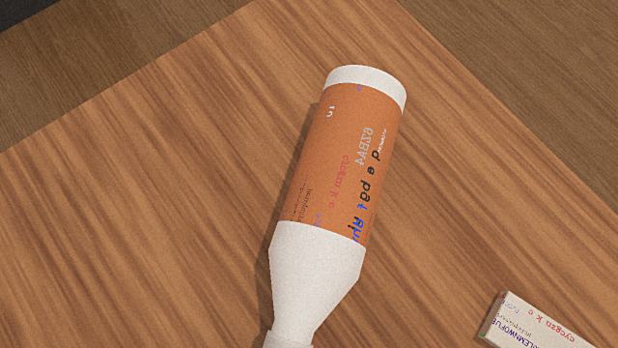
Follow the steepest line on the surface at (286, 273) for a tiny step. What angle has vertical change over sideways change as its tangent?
39°.
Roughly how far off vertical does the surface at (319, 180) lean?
69°.
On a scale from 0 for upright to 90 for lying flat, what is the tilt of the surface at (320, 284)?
59°.
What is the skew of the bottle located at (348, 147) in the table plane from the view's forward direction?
18°.
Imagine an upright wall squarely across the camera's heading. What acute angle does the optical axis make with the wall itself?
18°.
